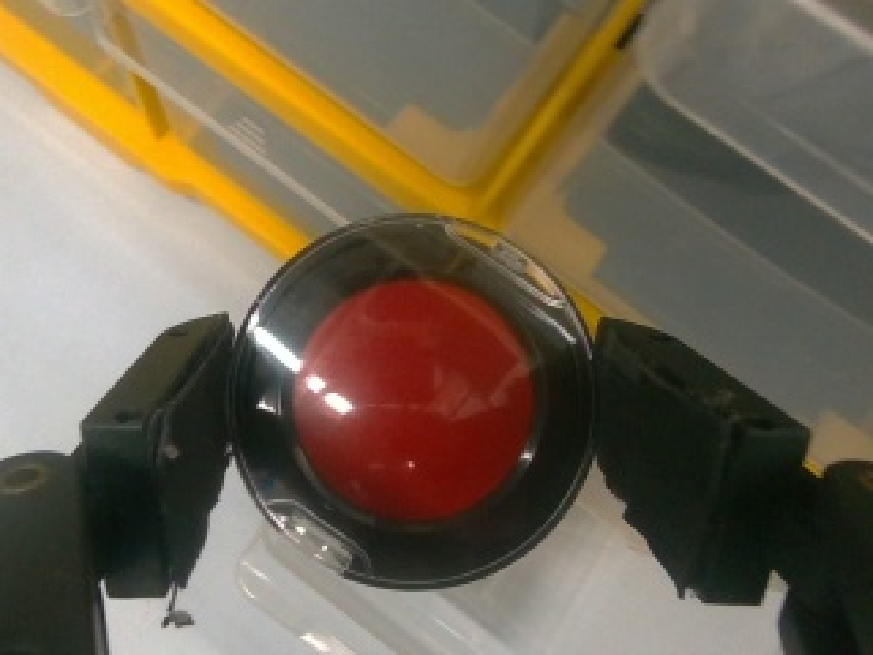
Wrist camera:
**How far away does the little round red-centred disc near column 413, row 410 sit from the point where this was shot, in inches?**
Approx. 3.3 inches.

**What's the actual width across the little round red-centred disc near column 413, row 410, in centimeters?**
Approx. 3.4 centimeters.

